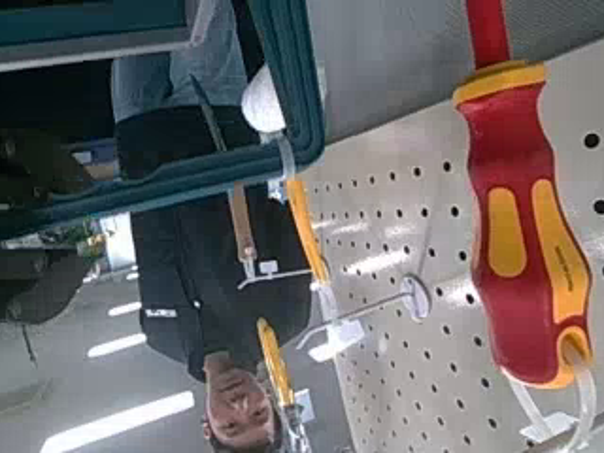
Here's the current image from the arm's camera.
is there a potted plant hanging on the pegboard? No, there's no potted plant on the pegboard.
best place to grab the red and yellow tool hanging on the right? by its thick grip
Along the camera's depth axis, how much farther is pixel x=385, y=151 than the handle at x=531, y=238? around 19.5 centimeters
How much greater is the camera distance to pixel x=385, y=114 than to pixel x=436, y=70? around 6.7 centimeters
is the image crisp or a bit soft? a bit soft and grainy
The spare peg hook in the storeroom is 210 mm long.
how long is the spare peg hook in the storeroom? 210 mm
